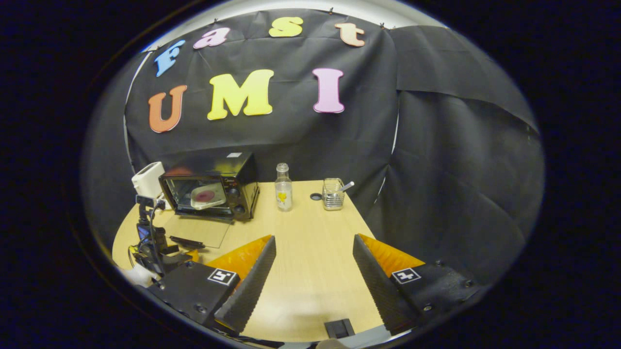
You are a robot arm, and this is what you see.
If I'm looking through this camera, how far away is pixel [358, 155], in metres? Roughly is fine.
0.85 m

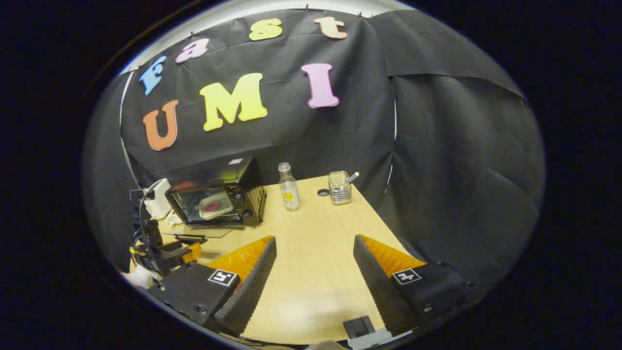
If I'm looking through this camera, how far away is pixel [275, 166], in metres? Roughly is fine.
0.80 m

